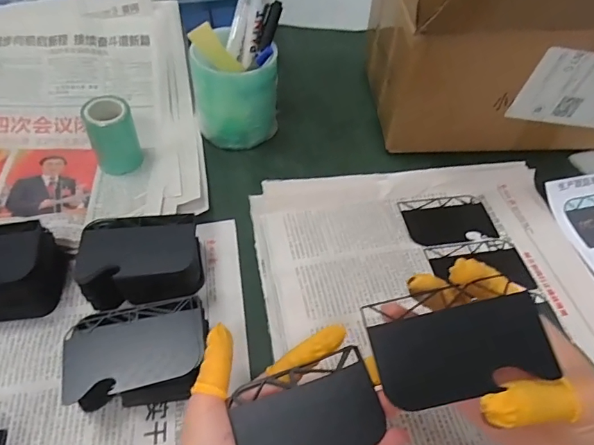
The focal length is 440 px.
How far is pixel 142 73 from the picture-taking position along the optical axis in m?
0.461

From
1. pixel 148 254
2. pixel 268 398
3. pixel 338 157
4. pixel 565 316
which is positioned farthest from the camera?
pixel 338 157

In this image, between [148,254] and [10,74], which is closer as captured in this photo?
[148,254]

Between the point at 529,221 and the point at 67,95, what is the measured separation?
0.476m

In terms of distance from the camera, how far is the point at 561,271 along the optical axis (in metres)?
0.381

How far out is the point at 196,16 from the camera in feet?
1.600

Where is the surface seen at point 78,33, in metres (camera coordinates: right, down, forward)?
(-0.227, -0.196, 0.452)

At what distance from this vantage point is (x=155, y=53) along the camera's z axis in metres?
0.465

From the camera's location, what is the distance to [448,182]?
17.05 inches

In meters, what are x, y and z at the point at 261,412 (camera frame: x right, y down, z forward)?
(-0.020, 0.108, 0.248)

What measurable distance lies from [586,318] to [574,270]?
0.045m

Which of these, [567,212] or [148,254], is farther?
[567,212]

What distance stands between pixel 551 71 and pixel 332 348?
1.068 ft

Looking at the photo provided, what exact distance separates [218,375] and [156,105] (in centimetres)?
31.6

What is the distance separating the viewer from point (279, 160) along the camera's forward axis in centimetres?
46.6

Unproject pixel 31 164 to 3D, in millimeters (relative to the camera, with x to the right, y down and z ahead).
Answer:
(-253, -55, 414)

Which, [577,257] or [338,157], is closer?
[577,257]

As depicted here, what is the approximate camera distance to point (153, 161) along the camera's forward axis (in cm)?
43.8

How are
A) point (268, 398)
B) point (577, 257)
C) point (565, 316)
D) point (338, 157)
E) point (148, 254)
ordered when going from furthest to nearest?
point (338, 157) > point (577, 257) > point (565, 316) > point (148, 254) > point (268, 398)

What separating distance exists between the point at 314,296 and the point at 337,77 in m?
0.325

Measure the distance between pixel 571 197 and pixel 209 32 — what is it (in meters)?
0.378

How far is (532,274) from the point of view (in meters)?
0.381

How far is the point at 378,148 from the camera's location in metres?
0.475
